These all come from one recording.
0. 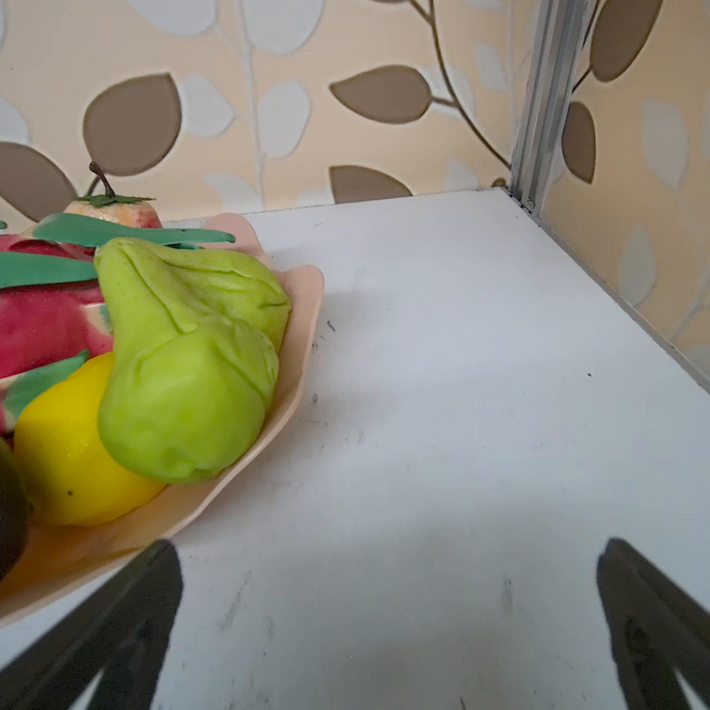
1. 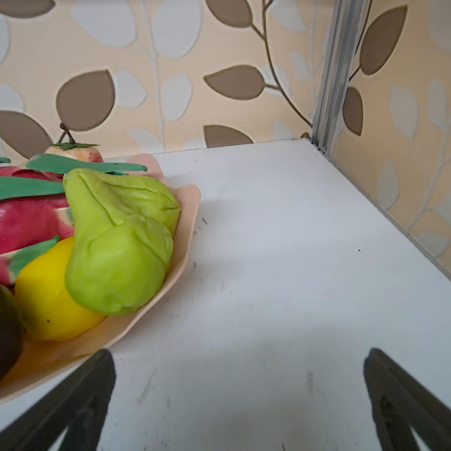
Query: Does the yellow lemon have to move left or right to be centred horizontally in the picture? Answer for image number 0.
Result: Right.
